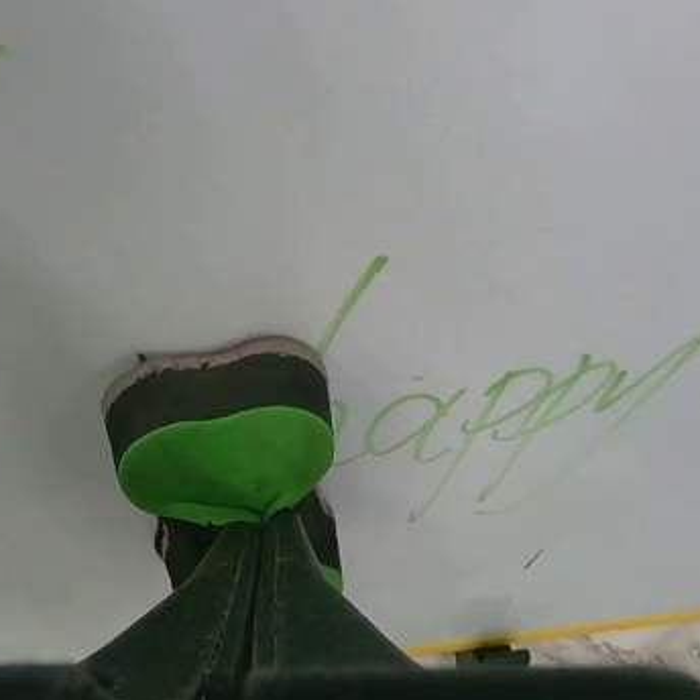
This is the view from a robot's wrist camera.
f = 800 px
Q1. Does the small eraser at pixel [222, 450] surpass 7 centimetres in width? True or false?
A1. False.

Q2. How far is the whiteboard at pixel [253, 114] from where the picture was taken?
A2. 10.6 centimetres.

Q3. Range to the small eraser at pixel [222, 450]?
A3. 13.0 centimetres.

